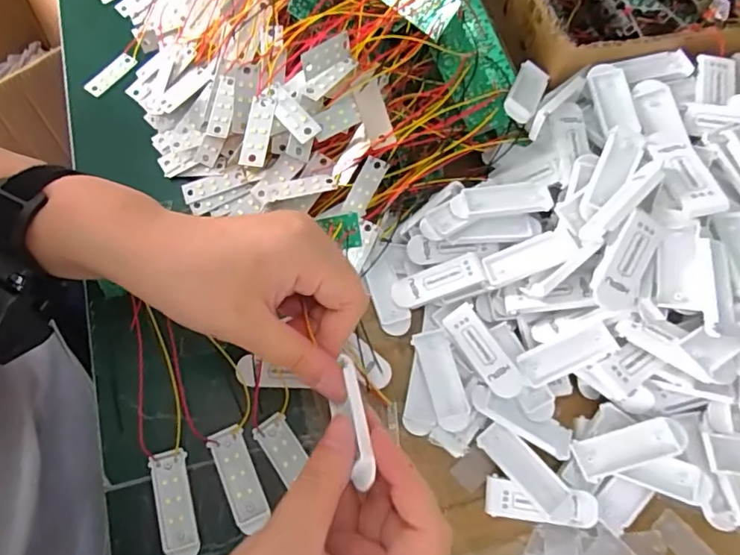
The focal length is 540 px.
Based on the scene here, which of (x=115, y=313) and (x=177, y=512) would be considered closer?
(x=177, y=512)

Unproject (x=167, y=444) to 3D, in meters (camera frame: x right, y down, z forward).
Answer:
(-0.125, 0.101, 0.320)

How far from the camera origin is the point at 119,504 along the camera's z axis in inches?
11.98

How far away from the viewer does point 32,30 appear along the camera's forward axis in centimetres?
109.5

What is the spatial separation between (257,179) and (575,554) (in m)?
0.293

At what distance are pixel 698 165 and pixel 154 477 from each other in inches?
14.14

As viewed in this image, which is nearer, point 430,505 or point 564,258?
point 430,505

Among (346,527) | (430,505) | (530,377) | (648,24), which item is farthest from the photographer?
(648,24)

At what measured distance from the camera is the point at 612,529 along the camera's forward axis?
332 millimetres

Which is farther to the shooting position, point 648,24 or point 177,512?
point 648,24

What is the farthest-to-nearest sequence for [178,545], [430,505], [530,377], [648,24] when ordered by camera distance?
[648,24] > [530,377] > [178,545] > [430,505]

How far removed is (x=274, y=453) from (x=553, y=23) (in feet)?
1.078

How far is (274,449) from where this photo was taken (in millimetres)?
326

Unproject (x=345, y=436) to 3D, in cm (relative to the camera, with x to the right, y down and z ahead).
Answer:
(-1.2, 6.7, 23.8)

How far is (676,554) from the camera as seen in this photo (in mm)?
340

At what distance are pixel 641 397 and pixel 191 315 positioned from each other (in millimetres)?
256

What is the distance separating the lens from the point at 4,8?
3.388ft

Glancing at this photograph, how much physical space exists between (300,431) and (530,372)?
14.0 centimetres

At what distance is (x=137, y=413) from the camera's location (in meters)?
0.321

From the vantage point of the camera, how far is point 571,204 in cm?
33.9

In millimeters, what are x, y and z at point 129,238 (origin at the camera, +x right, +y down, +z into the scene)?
(-114, -18, 237)

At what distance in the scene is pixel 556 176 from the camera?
1.165ft

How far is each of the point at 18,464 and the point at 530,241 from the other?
323 mm
